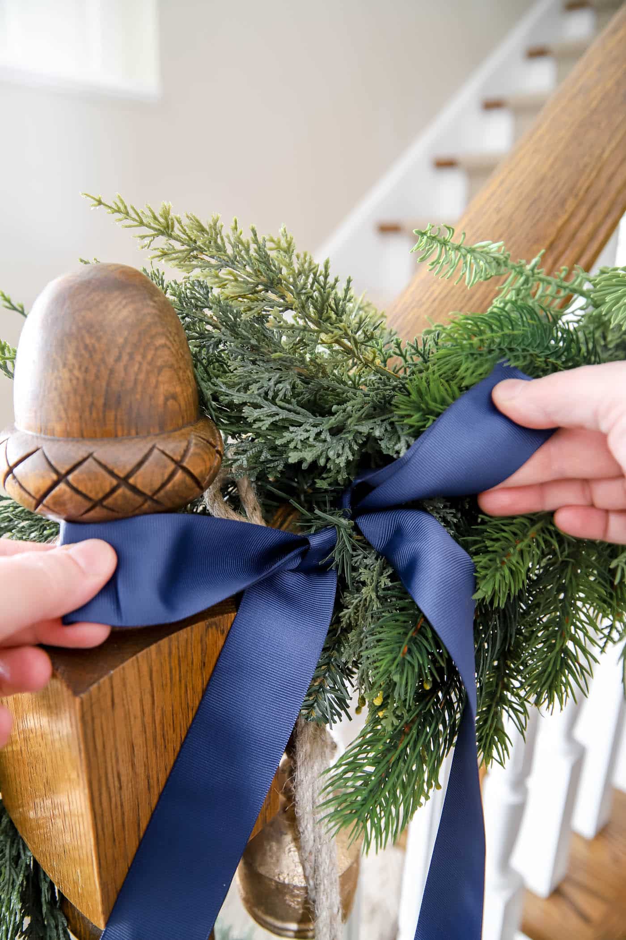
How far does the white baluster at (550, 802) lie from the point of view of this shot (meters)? roughly 1.043 meters
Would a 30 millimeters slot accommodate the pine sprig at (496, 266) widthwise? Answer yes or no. no
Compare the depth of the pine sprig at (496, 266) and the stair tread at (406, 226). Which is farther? the stair tread
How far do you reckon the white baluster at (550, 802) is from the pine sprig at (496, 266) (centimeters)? roughly 71.1 centimeters
